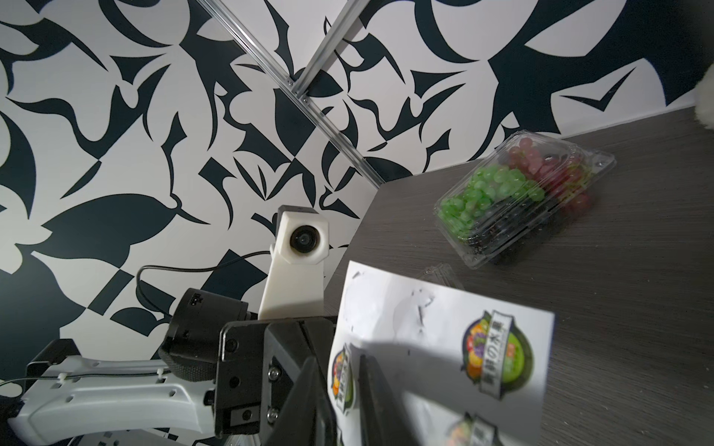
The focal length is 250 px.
[INFO] farther of the round label at pixel (x=342, y=380) and pixel (x=77, y=383): pixel (x=77, y=383)
[INFO] farther of pixel (x=108, y=243) and pixel (x=150, y=390): pixel (x=108, y=243)
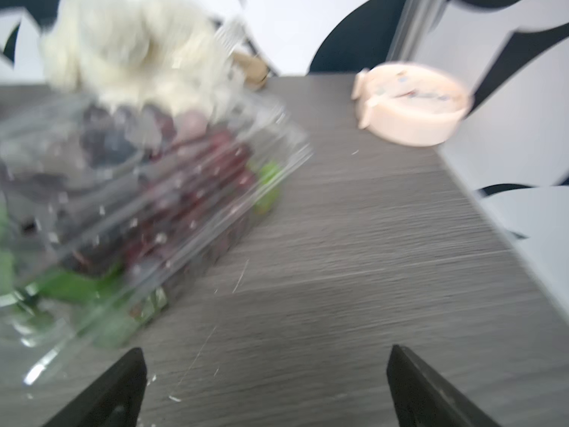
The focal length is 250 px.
[INFO] farther of the pale round clock at pixel (x=413, y=110) and the cream plush toy at pixel (x=132, y=51): the pale round clock
[INFO] farther of pixel (x=68, y=151) and pixel (x=133, y=34): pixel (x=133, y=34)
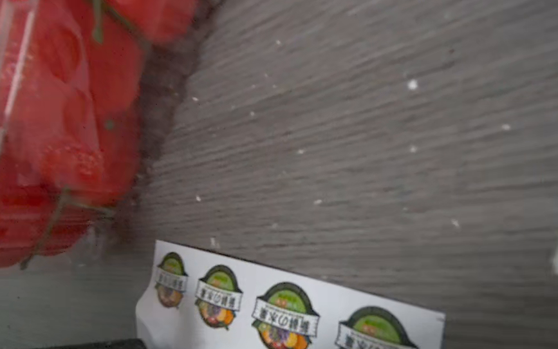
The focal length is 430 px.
[INFO] farther of pixel (x=51, y=31) and pixel (x=498, y=15): pixel (x=51, y=31)
[INFO] farther of pixel (x=211, y=257) and pixel (x=496, y=335): pixel (x=211, y=257)
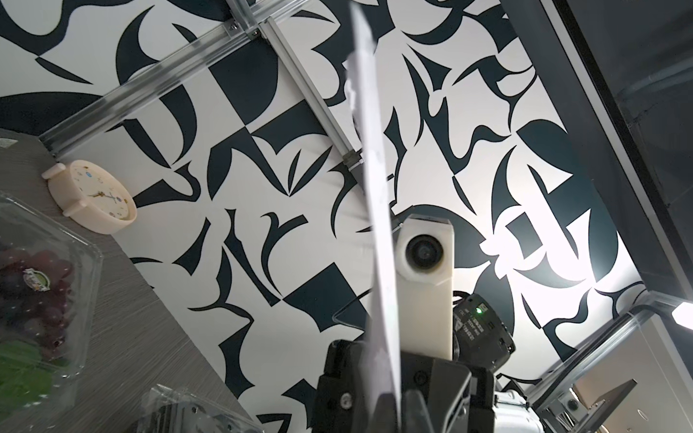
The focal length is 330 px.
[INFO] farther of pixel (x=218, y=45) and pixel (x=94, y=384): pixel (x=218, y=45)
[INFO] farther of pixel (x=119, y=5) and pixel (x=429, y=158): pixel (x=429, y=158)
